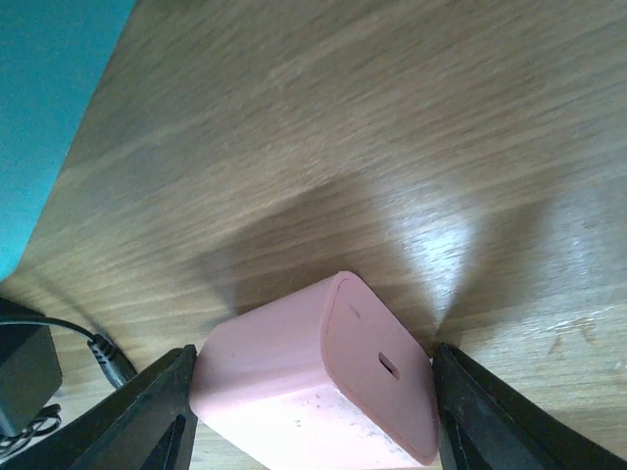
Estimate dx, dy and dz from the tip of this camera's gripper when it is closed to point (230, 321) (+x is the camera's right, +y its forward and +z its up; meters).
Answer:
(-0.022, 0.002, 0.011)

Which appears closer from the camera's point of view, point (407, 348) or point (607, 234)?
point (607, 234)

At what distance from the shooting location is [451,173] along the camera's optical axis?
6.6 centimetres

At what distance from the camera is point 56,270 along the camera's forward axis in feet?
0.375

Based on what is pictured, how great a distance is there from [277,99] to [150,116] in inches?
1.05

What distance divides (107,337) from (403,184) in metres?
0.116

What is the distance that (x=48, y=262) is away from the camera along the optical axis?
11.3 centimetres

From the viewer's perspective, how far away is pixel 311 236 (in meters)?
0.082

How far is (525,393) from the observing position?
0.314ft

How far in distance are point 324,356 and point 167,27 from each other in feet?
0.200

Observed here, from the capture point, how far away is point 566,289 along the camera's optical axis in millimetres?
74

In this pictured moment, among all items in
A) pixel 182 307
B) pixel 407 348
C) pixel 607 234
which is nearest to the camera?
pixel 607 234

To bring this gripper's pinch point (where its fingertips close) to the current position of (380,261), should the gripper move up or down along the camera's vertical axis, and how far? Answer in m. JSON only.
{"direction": "up", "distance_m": 0.028}

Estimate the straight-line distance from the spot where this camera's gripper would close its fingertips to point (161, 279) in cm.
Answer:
4.8

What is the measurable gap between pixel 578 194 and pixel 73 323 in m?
0.140

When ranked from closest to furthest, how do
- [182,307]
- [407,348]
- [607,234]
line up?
[607,234]
[407,348]
[182,307]

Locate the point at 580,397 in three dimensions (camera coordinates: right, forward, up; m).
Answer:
(0.064, 0.092, -0.039)

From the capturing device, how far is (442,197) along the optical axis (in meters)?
0.069

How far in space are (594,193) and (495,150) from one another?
1.8 centimetres

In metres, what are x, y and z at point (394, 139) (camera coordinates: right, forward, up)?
(0.013, 0.064, 0.016)

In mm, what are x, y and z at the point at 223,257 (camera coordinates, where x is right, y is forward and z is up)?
(-22, 93, -5)

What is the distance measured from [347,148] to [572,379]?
0.076 m

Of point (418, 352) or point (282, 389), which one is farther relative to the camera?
point (418, 352)

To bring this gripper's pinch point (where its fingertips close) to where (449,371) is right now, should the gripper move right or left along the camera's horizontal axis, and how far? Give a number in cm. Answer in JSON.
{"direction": "right", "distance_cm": 2.8}

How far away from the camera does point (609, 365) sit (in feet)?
0.274

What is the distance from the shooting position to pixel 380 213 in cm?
7.4
